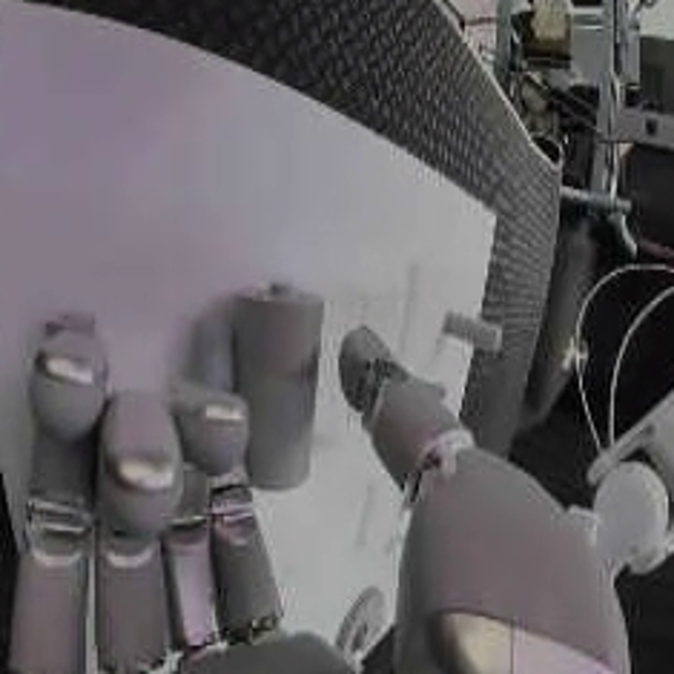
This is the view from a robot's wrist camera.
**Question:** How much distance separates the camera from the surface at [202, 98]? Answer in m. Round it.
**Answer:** Somewhere near 0.12 m.

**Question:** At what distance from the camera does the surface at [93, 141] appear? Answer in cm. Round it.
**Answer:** Around 10 cm.

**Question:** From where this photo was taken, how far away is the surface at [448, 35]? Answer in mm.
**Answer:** Looks like 244 mm.

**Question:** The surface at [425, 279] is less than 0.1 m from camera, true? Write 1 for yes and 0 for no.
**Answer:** 0

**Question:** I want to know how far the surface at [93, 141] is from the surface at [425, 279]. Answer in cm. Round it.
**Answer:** approx 21 cm

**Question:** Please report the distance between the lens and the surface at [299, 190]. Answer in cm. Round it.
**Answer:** 17 cm, roughly.

